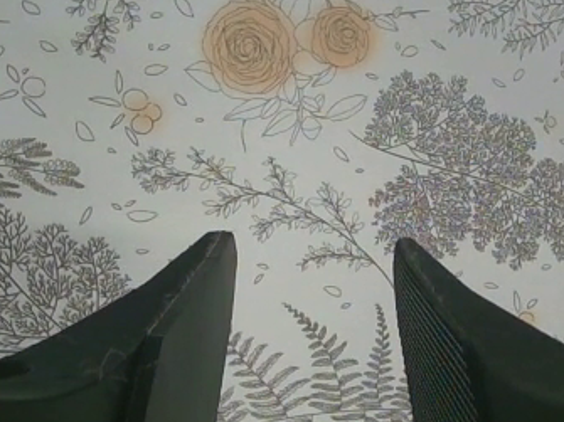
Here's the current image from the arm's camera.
Operator: How far would my fingertips travel in a straight line to get to the floral table cloth at (524, 17)?
Robot: 21.7 cm
